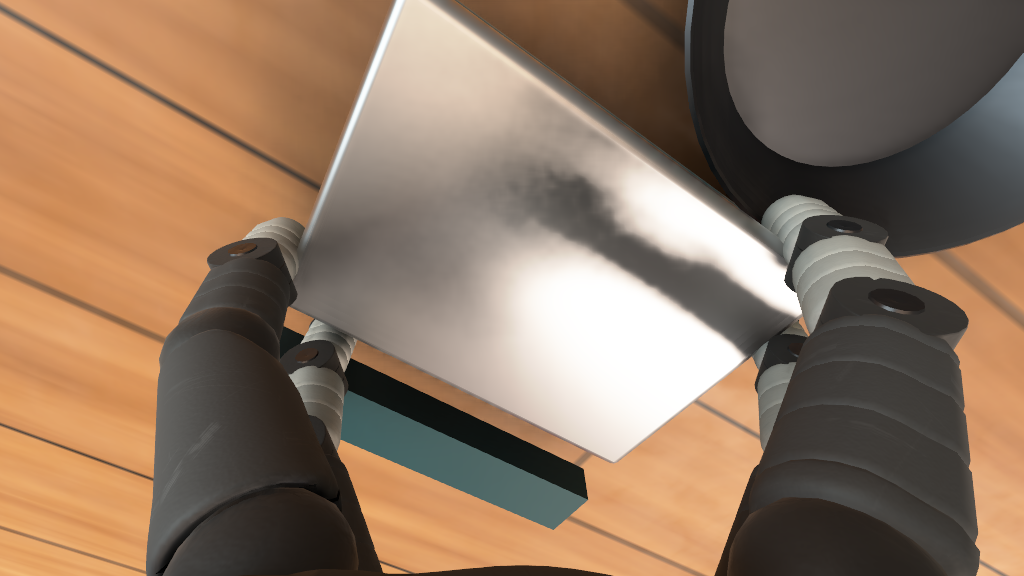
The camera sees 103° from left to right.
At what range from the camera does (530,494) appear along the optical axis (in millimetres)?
169

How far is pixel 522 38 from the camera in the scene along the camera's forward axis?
133mm

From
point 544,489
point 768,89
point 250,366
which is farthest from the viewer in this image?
point 544,489

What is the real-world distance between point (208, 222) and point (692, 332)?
0.610ft

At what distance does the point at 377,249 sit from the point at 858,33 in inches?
6.32

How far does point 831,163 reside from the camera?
14.5 centimetres

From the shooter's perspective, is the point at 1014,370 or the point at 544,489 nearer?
the point at 544,489

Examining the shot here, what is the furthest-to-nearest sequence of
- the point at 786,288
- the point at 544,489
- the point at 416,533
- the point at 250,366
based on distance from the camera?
1. the point at 416,533
2. the point at 544,489
3. the point at 786,288
4. the point at 250,366

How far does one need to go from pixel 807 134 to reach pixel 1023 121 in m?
0.058

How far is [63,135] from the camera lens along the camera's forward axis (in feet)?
0.497

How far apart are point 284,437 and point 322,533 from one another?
0.049 ft

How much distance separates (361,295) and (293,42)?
0.290 ft

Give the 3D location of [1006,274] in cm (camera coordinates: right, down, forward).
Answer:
(20.0, -0.5, 16.6)

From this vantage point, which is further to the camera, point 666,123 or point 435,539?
point 435,539

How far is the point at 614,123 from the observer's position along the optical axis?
95mm

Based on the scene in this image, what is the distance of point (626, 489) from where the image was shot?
234mm

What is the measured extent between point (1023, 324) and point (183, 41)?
0.346 m

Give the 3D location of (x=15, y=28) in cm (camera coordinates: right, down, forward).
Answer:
(-16.4, -8.6, 13.6)

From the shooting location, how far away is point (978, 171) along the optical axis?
0.426 feet

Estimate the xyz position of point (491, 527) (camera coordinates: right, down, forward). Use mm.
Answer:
(-13, 148, 254)

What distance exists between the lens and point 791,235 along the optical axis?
0.104 metres

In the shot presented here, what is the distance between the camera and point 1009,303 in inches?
6.78
